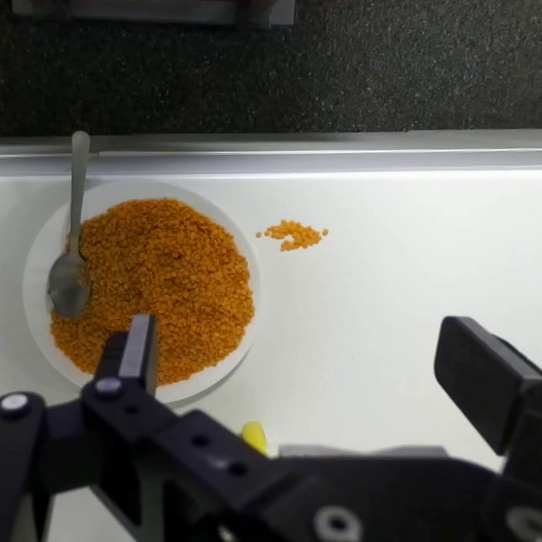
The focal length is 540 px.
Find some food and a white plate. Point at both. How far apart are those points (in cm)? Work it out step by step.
Food: at (165, 262), depth ≈ 41.3 cm
White plate: at (112, 193), depth ≈ 41.0 cm
Offset across the image ≈ 6.6 cm
Depth offset = 41.3 − 41.0 = 0.3 cm
Distance = √(offset across the image² + depth offset²) = √(6.6² + 0.3²) = 6.6 cm
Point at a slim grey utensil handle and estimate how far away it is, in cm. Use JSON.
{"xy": [82, 140], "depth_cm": 36.4}
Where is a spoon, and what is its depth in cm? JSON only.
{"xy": [68, 281], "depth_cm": 42.0}
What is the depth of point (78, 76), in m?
1.203
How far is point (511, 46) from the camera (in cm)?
123.1
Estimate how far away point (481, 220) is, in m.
0.426
